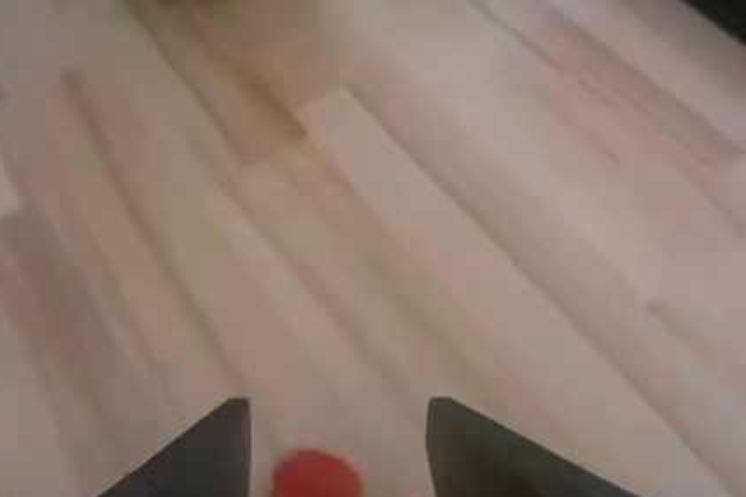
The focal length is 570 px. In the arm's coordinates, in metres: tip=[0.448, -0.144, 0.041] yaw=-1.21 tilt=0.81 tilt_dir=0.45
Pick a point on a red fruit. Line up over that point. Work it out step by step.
Red fruit: at (316, 492)
Going straight down, the gripper lands at: (349, 464)
Error right in the image ≈ -0.009 m
Error up in the image ≈ -0.007 m
Image right, in the arm's axes = (cos(yaw), sin(yaw)) = (cos(-1.21), sin(-1.21)) = (0.353, -0.936)
Image up, in the arm's axes = (-sin(yaw), cos(yaw)) = (0.936, 0.353)
Move = error right × image right + error up × image up = -0.009 × (0.353, -0.936) + (-0.007) × (0.936, 0.353) = (-0.010, 0.006) m
Goal = tip + move = (0.448, -0.144) + (-0.010, 0.006) = (0.438, -0.138) m
Length of the move = √((-0.010)² + 0.006²) = 0.012 m
Already lined up (within 0.02 m)? 0.012 < 0.02, so yes
